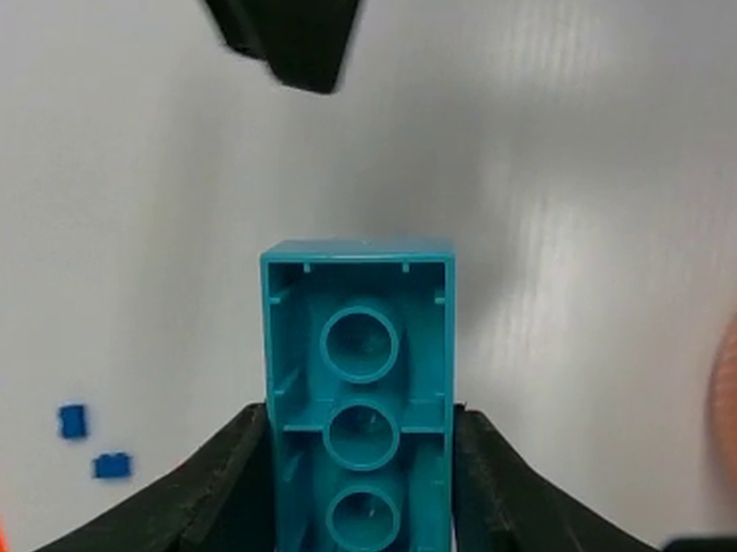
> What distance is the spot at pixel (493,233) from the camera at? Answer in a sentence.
Seen from the camera, the spot at pixel (493,233) lies at a depth of 350 mm.
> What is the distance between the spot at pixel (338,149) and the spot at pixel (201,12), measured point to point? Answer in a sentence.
The segment joining the spot at pixel (338,149) and the spot at pixel (201,12) has a length of 104 mm.
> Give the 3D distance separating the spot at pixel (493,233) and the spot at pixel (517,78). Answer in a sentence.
Going straight from the spot at pixel (493,233) to the spot at pixel (517,78) covers 73 mm.
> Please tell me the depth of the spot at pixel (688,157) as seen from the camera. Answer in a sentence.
The spot at pixel (688,157) appears at a camera distance of 338 mm.
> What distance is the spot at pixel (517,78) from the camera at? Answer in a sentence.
The camera is separated from the spot at pixel (517,78) by 360 mm.
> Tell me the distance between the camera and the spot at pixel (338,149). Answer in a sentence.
Relative to the camera, the spot at pixel (338,149) sits at a depth of 373 mm.
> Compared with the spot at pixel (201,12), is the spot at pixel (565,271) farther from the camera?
Nope.
